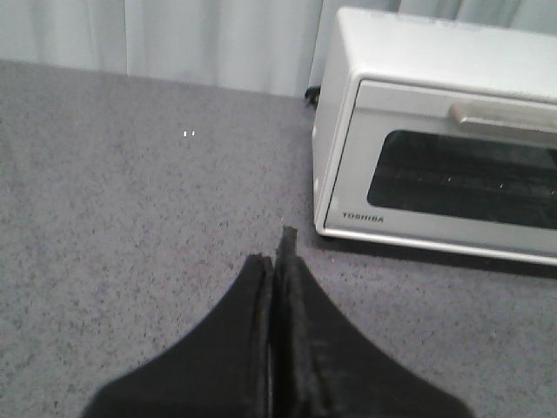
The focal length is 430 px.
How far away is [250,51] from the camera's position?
721 mm

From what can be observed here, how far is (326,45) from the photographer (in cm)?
70.7

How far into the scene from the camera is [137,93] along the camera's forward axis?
0.699 m

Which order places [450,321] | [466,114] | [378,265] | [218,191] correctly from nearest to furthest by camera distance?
[466,114]
[450,321]
[378,265]
[218,191]

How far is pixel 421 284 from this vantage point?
0.428 m

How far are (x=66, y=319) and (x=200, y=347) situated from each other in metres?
0.332

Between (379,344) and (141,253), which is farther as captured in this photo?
(141,253)

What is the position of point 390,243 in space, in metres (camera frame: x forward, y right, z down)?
(0.426, 0.111, 0.054)

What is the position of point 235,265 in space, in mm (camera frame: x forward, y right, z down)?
(421, -43, 74)

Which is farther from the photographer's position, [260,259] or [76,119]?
[76,119]

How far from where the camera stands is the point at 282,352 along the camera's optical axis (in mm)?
91

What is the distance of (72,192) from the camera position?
18.88 inches

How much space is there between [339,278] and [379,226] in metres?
0.064

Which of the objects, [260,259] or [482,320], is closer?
[260,259]

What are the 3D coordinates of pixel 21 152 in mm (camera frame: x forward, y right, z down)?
(528, -316, -45)

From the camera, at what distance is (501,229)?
1.362 feet

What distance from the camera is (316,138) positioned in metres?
0.525

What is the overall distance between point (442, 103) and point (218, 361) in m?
0.313

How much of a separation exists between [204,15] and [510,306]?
0.586 metres

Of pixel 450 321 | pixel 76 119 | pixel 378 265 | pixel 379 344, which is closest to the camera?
pixel 379 344

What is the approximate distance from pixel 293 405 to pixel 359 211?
0.352 meters

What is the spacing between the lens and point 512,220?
40.9 centimetres

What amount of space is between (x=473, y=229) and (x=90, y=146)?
466mm
